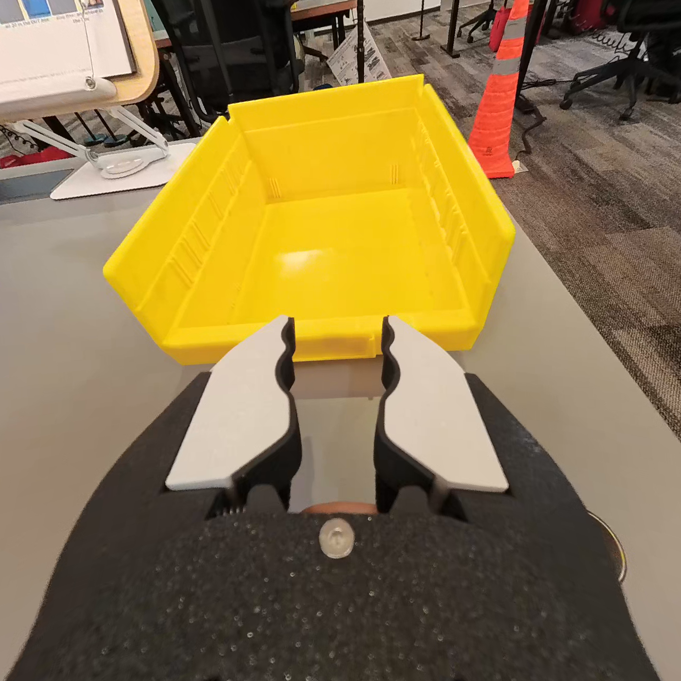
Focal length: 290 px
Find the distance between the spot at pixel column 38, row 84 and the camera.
34.6cm.
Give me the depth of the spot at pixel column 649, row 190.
136.3cm.
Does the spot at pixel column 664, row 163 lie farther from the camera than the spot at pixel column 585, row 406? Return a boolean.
True
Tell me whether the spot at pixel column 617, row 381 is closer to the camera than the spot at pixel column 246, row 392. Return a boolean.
False
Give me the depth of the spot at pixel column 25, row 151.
240.7cm.
